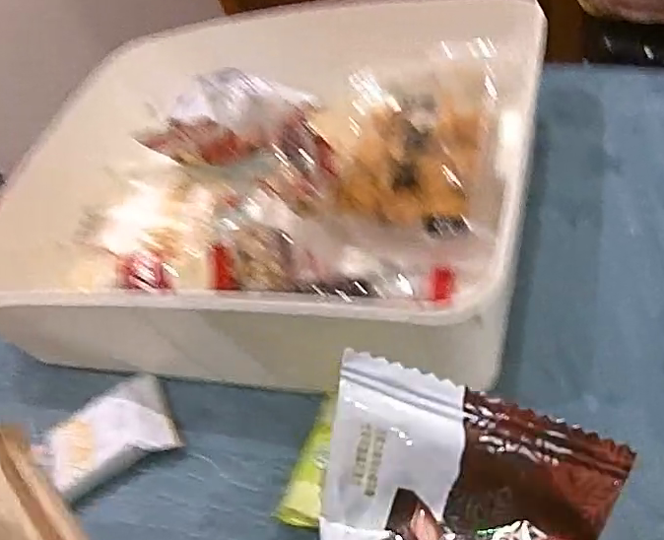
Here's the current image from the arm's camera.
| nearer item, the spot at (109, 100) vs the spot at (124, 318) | the spot at (124, 318) |
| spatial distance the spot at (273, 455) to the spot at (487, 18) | 28.6 centimeters |
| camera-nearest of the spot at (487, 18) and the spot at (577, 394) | the spot at (577, 394) |
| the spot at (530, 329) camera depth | 28.1 centimeters |
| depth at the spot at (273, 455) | 27.8 centimeters |
